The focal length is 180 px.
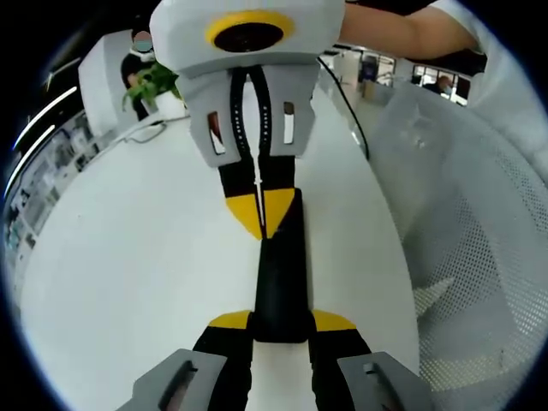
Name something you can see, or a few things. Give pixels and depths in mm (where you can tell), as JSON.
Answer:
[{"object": "mesh chair", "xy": [462, 240]}, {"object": "black remote", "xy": [281, 274], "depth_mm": 137}, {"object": "bench", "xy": [128, 257], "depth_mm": 155}]

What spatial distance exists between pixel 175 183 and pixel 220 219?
0.401 feet

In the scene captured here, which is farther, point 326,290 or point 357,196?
point 357,196

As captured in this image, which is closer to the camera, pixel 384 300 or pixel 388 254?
pixel 384 300

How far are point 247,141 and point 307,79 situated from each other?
5.6cm

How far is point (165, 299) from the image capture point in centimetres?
12.9

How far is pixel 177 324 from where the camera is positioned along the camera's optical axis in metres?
0.12

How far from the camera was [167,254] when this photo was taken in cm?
16.0

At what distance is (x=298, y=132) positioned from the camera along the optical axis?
10.5 cm

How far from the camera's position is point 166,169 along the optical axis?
27.4cm

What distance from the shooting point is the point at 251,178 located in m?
0.12

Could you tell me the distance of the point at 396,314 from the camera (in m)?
0.11

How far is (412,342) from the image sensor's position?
0.09m

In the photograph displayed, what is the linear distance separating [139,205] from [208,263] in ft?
0.57

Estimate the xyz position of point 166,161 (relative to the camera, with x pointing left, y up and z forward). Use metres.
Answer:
(0.233, 0.120, 0.295)

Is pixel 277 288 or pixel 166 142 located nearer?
pixel 277 288

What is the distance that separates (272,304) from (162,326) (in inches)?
4.04

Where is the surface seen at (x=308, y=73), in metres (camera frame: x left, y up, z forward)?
(-0.015, 0.084, 0.077)
